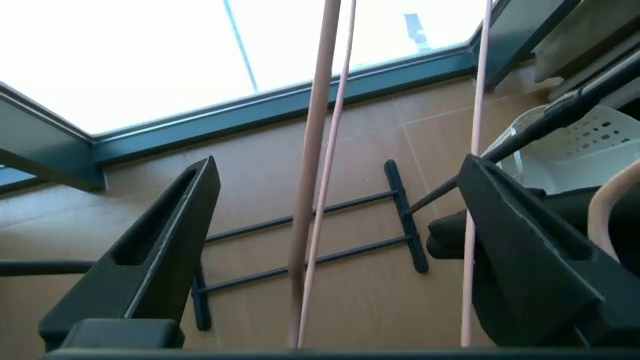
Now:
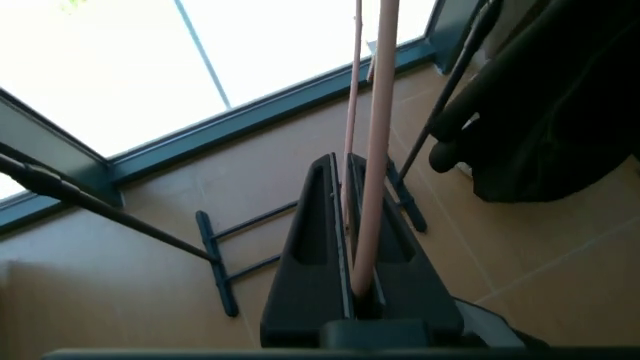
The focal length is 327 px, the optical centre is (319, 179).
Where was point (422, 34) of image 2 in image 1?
[466, 41]
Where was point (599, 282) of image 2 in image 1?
out of view
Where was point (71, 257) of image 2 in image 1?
[47, 236]
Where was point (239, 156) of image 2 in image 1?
[238, 153]
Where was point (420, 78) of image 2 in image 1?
[454, 93]
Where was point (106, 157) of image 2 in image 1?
[91, 134]
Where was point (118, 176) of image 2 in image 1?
[103, 157]
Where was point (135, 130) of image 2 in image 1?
[128, 107]
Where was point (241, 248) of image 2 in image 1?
[224, 257]
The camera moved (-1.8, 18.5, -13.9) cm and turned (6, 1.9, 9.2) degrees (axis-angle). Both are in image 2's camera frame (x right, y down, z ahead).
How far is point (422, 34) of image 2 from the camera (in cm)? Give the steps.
Match in image 1: (466, 41)
Lens distortion: small
Corrected for the turn = (466, 41) rotated by (-6, -1.9, -9.2) degrees = (428, 62)
Parallax in y = 62 - 34 = 28 px
Pixels from centre = 62 - 179 = -117 px
Depth = (focal length · move down - pixels from centre · move ahead) / parallax = (327 · 18.5 - (-117) · (-13.9)) / 28 = (6049.5 - 1626.3) / 28 = 4423.2 / 28 = 158.0 cm
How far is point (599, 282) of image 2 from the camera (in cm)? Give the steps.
Match in image 1: out of view, so can't triangulate
Estimated depth ≈ 111.4 cm
